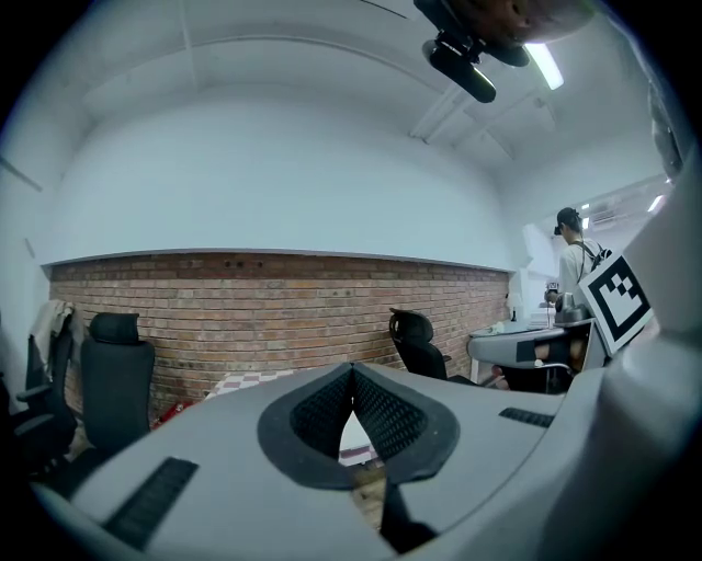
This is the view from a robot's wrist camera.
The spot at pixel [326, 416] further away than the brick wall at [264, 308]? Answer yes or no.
No
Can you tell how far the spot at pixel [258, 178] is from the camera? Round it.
Roughly 79 cm
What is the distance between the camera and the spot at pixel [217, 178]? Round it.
Roughly 71 cm
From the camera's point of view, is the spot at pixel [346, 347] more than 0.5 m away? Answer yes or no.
Yes
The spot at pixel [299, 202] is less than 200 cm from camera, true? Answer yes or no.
Yes
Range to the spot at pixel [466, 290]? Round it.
Roughly 147 cm
